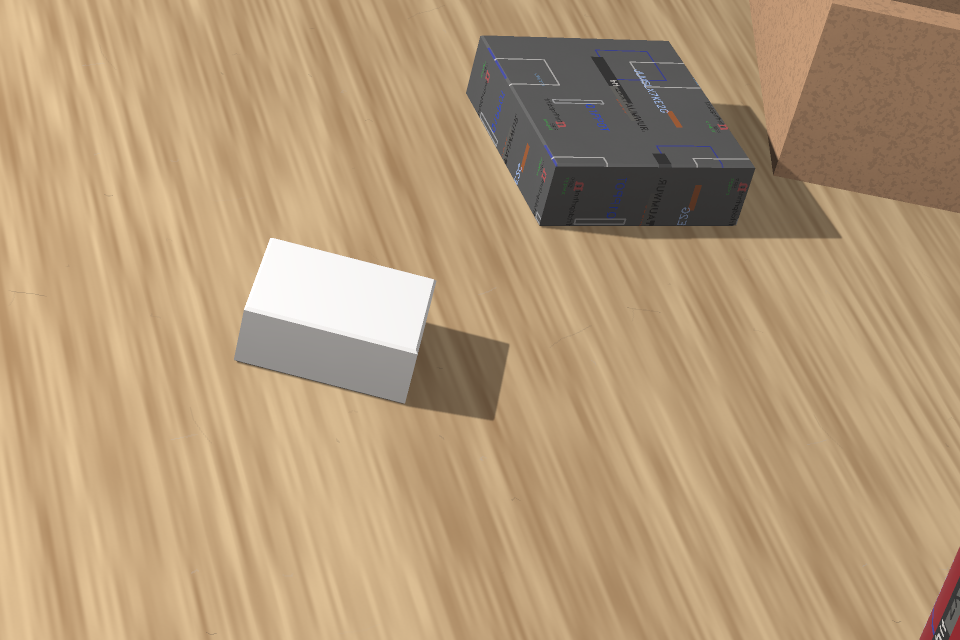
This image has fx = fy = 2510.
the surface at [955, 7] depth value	109 centimeters.
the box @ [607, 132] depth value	89 centimeters.
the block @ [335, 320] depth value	77 centimeters.
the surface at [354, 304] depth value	78 centimeters.
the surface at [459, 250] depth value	86 centimeters.
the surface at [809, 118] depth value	93 centimeters.
